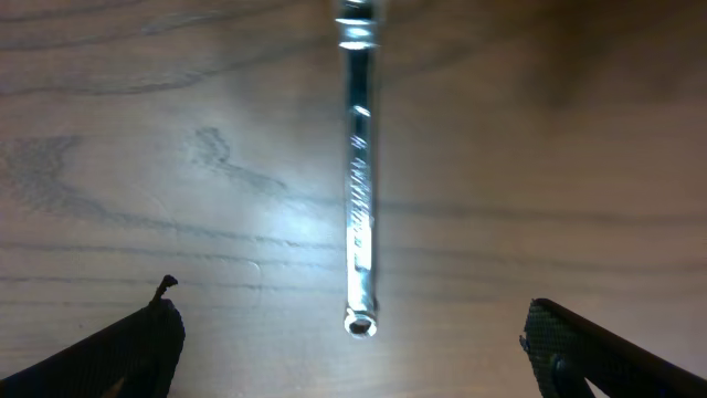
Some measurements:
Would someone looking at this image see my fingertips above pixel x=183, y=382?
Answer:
Yes.
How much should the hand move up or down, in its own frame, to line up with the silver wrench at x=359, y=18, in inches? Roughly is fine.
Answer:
3 inches up.
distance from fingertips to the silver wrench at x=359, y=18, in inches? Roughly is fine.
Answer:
~4 inches.
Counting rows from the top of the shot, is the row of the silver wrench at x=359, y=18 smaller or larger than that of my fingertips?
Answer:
Smaller.
